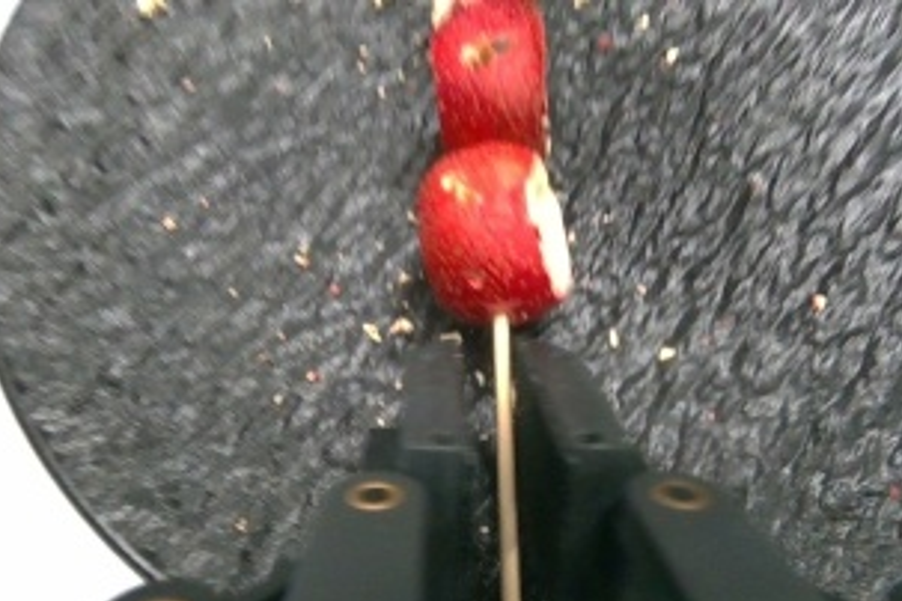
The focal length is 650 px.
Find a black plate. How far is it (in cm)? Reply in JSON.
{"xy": [790, 168], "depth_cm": 14.1}
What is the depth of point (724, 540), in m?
0.060
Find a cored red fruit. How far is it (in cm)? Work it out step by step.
Position in the image: (486, 206)
Edges: (474, 148), (507, 314)
Span in the image = √((507 − 474)² + (314 − 148)²) = 169 px
Physical span ≈ 2.4 cm
Depth = focal length × physical span ÷ span in the image = 650 × 2.4 ÷ 169 = 9.2 cm
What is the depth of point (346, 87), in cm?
14.0
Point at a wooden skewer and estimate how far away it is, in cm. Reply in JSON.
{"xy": [510, 540], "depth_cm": 8.5}
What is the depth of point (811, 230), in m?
0.135
